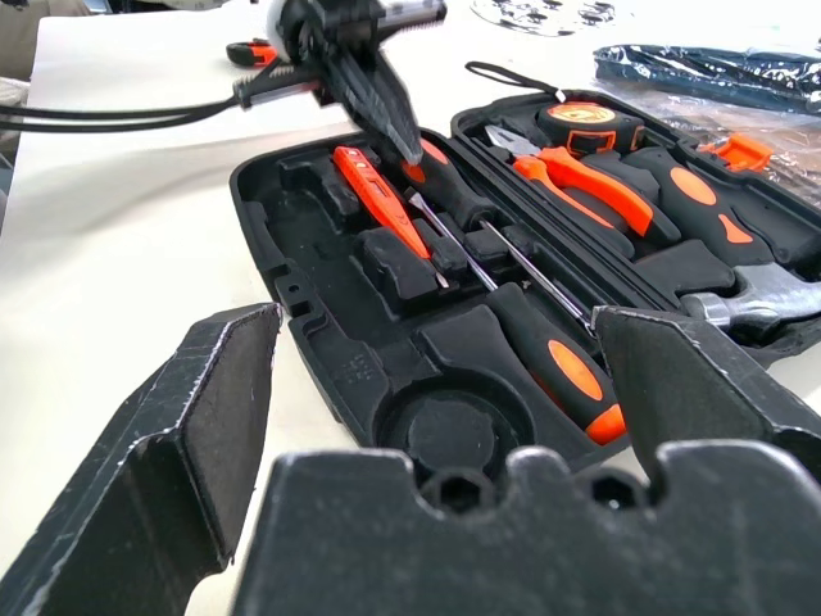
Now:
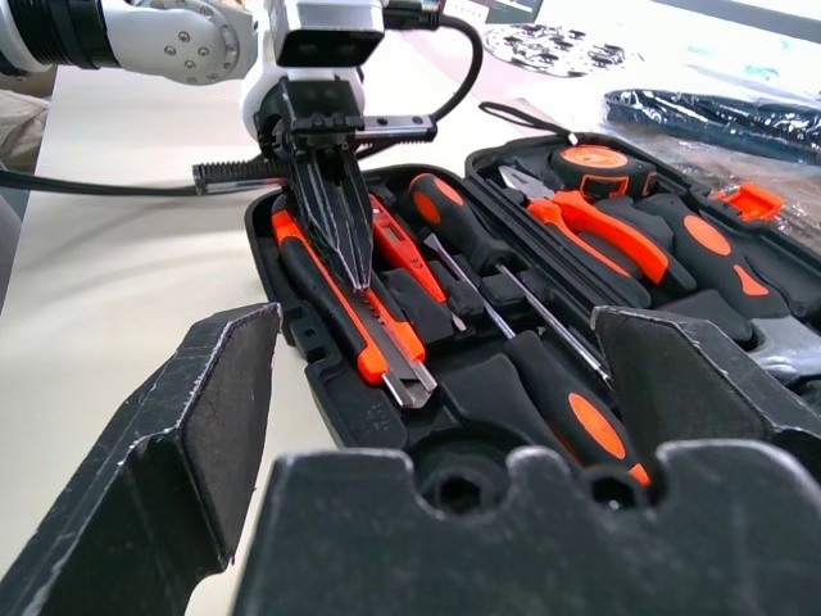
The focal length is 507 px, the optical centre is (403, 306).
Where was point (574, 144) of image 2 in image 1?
[561, 101]
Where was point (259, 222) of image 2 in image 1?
[245, 187]
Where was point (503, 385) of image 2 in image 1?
[485, 335]
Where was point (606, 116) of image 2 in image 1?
[594, 74]
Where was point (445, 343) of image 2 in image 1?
[428, 297]
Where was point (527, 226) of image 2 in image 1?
[513, 183]
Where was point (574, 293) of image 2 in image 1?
[557, 246]
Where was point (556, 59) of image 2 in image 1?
[545, 19]
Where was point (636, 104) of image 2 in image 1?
[625, 60]
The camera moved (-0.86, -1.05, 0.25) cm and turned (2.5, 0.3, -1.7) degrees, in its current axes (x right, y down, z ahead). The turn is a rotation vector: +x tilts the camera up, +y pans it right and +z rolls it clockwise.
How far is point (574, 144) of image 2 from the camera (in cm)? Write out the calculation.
In image 1: (561, 101)
Lens distortion: small
Corrected for the turn = (561, 101) rotated by (-2.5, -0.3, 1.7) degrees = (561, 131)
Disparity in x = 561 - 574 = -13 px
Pixels from centre = 561 - 403 = 158 px
Depth = (focal length * move right - pixels from centre * move ahead) / disparity = (507 * (-0.86) - 158 * 0.25) / (-13) = (-436.02 - 39.5) / (-13) = -475.52 / (-13) = 36.6 cm
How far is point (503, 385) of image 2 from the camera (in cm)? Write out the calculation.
In image 1: (485, 335)
Lens distortion: small
Corrected for the turn = (485, 335) rotated by (-2.5, -0.3, 1.7) degrees = (481, 360)
Disparity in y = 360 - 385 = -25 px
Pixels from centre = 360 - 306 = 54 px
Depth = (focal length * move down - pixels from centre * move ahead) / disparity = (507 * (-1.05) - 54 * 0.25) / (-25) = (-532.35 - 13.5) / (-25) = -545.85 / (-25) = 21.8 cm
